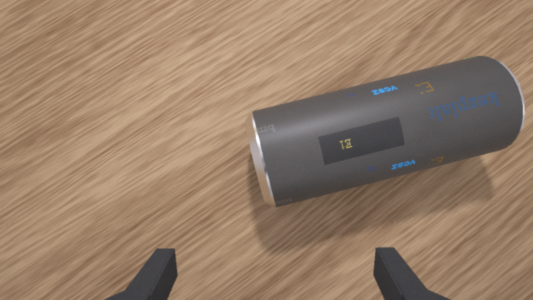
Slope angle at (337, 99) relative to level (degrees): 37 degrees
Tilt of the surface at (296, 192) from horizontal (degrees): 60 degrees
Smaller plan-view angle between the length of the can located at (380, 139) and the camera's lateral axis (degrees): 14 degrees
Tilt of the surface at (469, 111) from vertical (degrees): 74 degrees
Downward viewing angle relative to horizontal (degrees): 76 degrees
